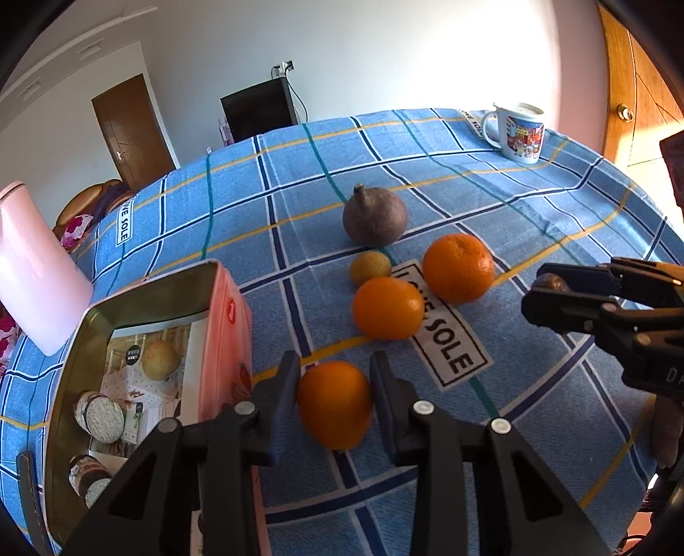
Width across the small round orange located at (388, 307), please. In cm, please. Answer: 3.8 centimeters.
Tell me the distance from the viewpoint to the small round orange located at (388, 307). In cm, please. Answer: 12.6 centimeters.
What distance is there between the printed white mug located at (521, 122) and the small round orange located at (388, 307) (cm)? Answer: 39.4 centimeters.
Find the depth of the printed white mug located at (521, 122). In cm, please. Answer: 25.7 centimeters.
